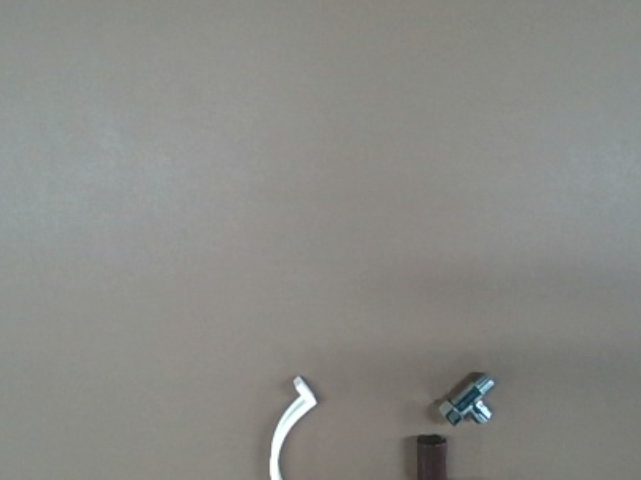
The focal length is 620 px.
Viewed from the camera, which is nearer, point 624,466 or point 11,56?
point 11,56

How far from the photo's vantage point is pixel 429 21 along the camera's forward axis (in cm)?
59.2

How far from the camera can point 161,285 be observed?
0.59 metres

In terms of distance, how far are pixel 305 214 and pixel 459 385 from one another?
22.8cm

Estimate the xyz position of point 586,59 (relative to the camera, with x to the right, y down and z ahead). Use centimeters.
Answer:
(25.4, -17.2, 60.0)

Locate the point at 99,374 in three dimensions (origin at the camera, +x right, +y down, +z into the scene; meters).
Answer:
(-0.215, 0.131, 0.587)

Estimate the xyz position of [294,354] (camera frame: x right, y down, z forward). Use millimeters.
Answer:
(-26, 112, 595)

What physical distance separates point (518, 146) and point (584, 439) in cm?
30.4

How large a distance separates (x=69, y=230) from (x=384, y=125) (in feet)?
1.03

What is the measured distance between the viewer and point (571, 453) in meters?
0.61

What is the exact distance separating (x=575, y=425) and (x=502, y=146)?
0.29 m

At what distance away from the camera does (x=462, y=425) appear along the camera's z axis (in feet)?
1.98

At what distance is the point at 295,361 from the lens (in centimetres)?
59.5

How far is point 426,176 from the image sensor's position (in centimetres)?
59.6

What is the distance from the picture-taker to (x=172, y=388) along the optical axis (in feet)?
1.94

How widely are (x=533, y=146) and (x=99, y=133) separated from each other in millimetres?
412

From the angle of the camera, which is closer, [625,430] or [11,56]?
[11,56]

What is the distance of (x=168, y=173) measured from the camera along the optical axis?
58.5 centimetres

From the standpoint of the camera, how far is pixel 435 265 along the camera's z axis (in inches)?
23.58

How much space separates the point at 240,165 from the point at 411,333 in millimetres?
231
